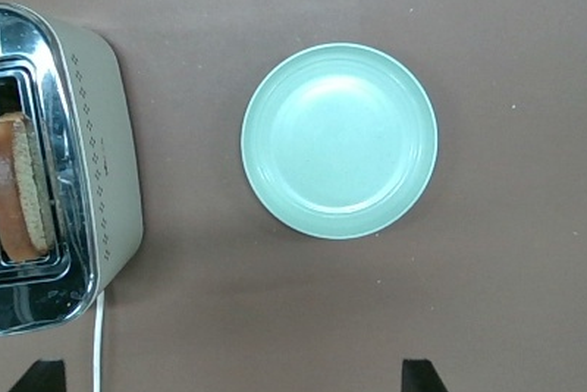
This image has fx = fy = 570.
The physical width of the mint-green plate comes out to 19.8 cm.
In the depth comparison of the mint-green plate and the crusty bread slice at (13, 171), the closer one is the crusty bread slice.
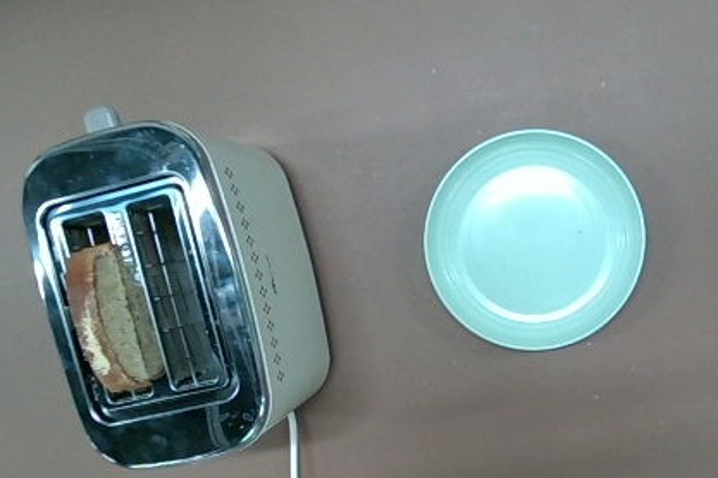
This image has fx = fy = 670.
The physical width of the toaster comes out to 21.7 cm.
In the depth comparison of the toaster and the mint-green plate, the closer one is the toaster.
